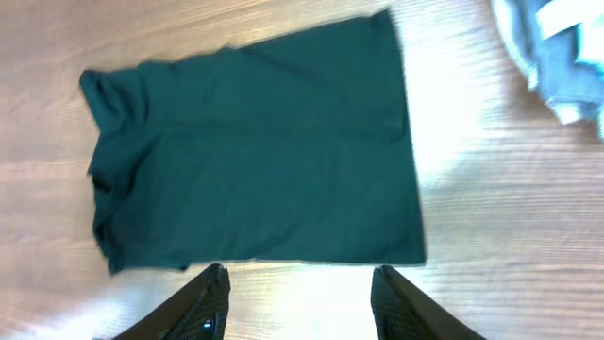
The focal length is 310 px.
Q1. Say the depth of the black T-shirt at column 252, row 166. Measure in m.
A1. approx. 0.476m

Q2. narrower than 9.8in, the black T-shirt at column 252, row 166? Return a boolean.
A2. false

